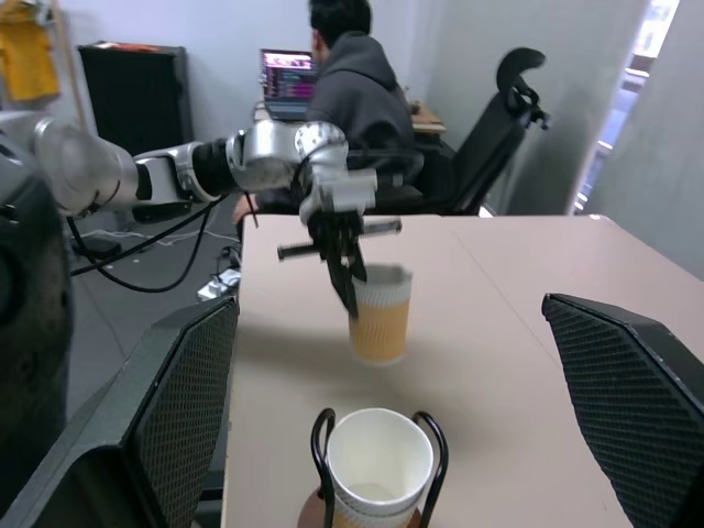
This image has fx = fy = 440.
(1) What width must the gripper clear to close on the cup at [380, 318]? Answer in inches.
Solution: Around 2.1 in.
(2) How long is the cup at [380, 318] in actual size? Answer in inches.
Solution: Around 4.1 in.
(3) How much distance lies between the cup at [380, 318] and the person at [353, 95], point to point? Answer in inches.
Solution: Around 37.7 in.
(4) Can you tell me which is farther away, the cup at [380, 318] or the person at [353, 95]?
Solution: The person.
